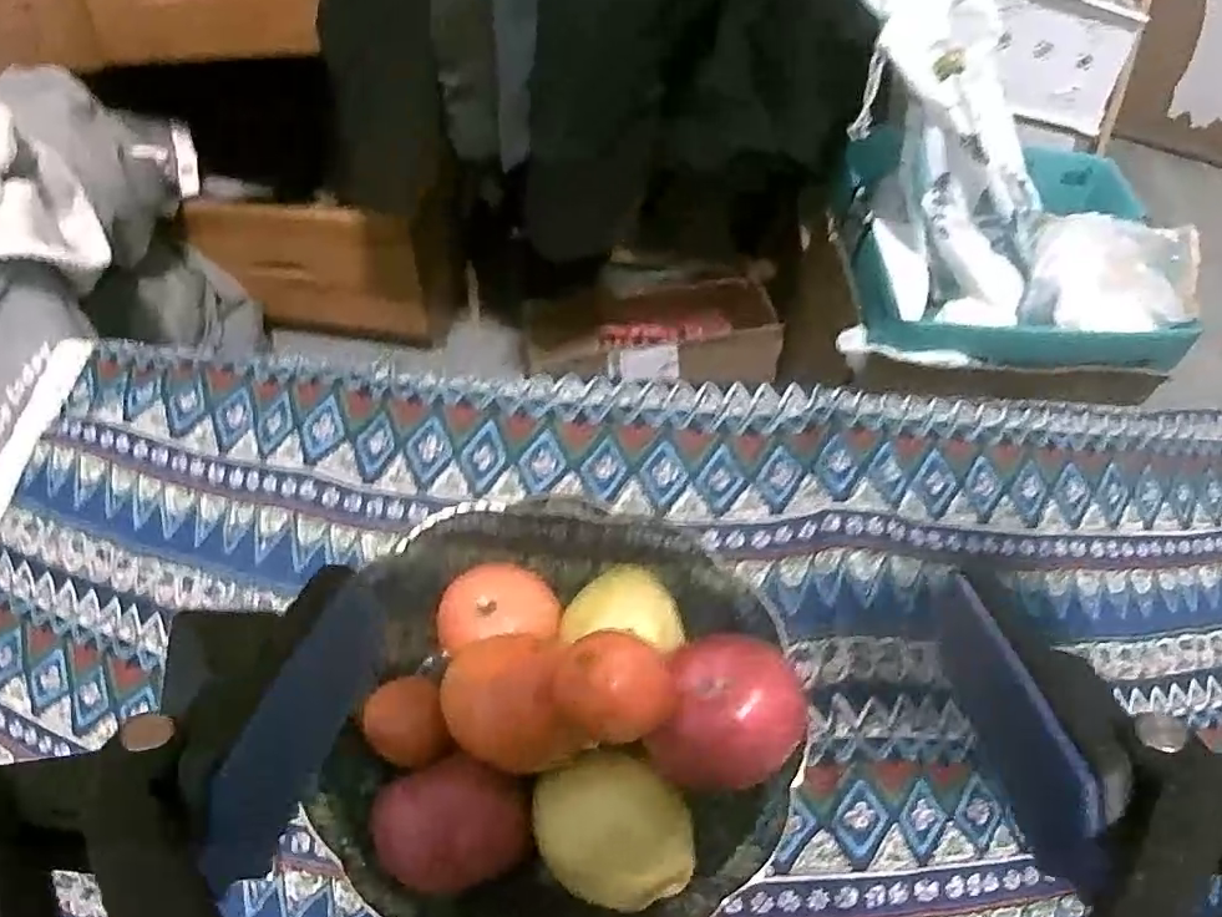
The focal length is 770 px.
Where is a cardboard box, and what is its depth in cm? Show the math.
Pixel: (715, 333)
Opposite edges: (526, 330), (781, 330)
Size in pixels = 781 - 526 = 255 px
Real size ~ 30.0 cm
Depth = focal length * real size / size in pixels = 770 * 30.0 / 255 = 90.6 cm
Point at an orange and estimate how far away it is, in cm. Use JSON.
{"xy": [611, 682], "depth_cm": 27.3}
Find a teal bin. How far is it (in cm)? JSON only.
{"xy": [1075, 181], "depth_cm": 76.8}
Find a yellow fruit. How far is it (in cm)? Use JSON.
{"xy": [611, 827], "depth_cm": 27.6}
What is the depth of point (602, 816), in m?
0.279
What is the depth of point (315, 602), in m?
0.094
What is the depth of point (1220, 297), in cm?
121.2
